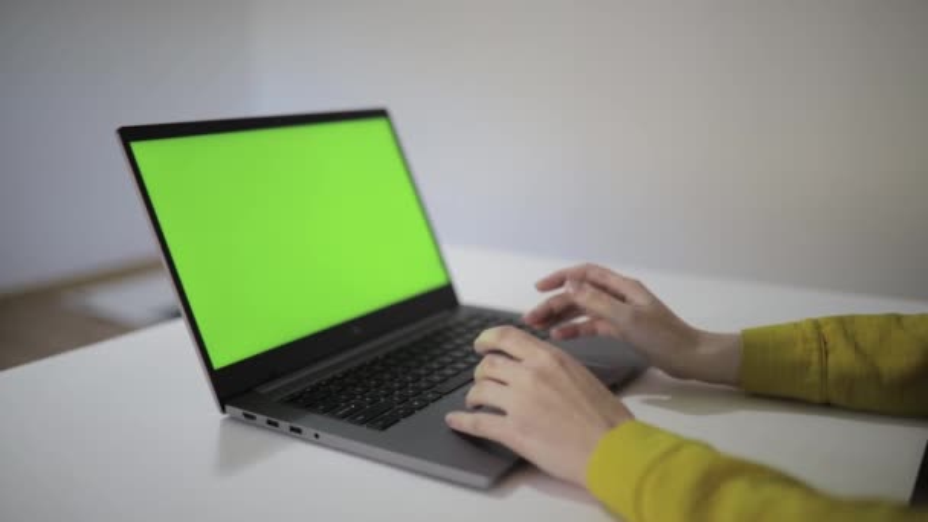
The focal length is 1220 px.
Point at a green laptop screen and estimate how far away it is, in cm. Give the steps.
Pixel: (289, 228)
Edges: (157, 219), (432, 237)
Size in pixels = √((432 - 157)² + (237 - 219)²) = 276 px
True size ≈ 23.4 cm
Depth = focal length · true size / size in pixels = 1220 · 23.4 / 276 = 103.4 cm
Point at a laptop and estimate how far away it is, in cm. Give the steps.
Pixel: (324, 284)
Edges: (159, 124), (507, 467)
Size in pixels = √((507 - 159)² + (467 - 124)²) = 489 px
True size ≈ 40.3 cm
Depth = focal length · true size / size in pixels = 1220 · 40.3 / 489 = 100.5 cm
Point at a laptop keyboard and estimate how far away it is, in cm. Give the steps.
Pixel: (403, 376)
Edges: (290, 403), (544, 333)
Size in pixels = √((544 - 290)² + (403 - 333)²) = 263 px
True size ≈ 20.7 cm
Depth = focal length · true size / size in pixels = 1220 · 20.7 / 263 = 96.0 cm
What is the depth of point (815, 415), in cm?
93.9
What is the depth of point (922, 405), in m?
0.94
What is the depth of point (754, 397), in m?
0.97
